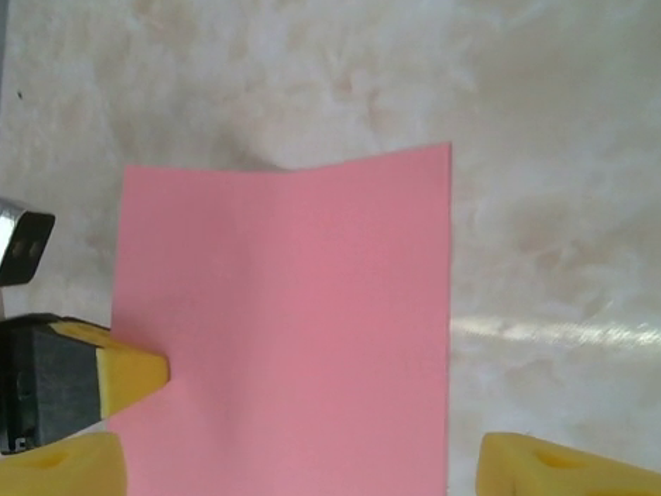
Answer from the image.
- Let me know the depth of the surface at 282,282. I need it in meters.
- 0.299 metres
- What distance separates the surface at 579,197 from the camera in meters?
- 0.204 metres
- Please tell me the depth of the surface at 444,485 as seen from the camera. I need it in meters.
- 0.227 metres
- How distant is the surface at 17,378 from the surface at 333,165 in meters?
- 0.184 metres
